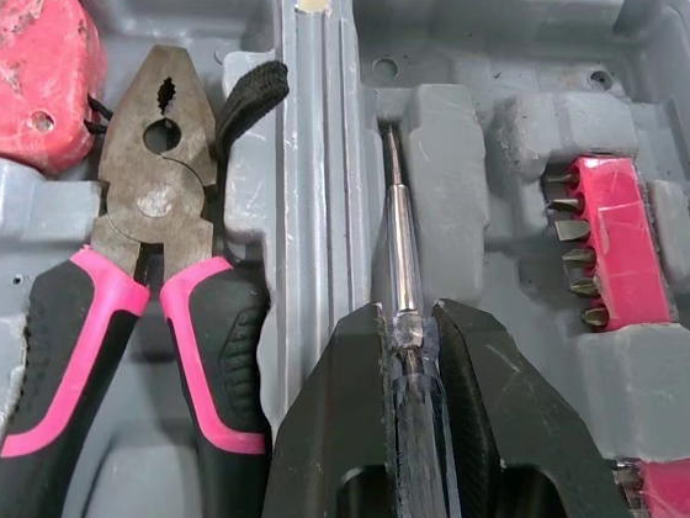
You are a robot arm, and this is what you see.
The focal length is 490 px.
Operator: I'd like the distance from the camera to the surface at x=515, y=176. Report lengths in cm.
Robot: 12.7 centimetres
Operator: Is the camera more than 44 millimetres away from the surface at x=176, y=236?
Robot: Yes
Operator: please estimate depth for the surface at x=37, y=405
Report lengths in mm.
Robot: 96 millimetres
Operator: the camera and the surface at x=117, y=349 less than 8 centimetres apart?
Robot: No
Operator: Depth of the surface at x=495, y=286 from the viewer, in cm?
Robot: 12.1 centimetres
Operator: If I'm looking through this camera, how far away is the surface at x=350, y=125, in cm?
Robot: 12.4 centimetres
